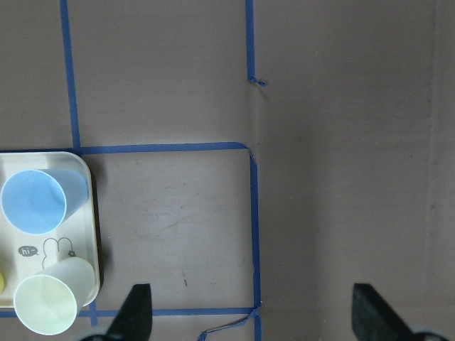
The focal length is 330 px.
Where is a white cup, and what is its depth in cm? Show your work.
Position in the image: (50, 298)
Endpoints: (43, 270), (72, 324)
Size in pixels = sqrt((72 - 43)^2 + (324 - 270)^2) = 61 px
Real size ≈ 7.5 cm
Distance = focal length * real size / size in pixels = 330 * 7.5 / 61 = 40.6 cm
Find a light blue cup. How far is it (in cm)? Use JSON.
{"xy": [40, 198], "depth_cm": 43.6}
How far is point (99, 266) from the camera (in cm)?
47.5
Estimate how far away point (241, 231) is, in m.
0.463
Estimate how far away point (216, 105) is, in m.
0.441
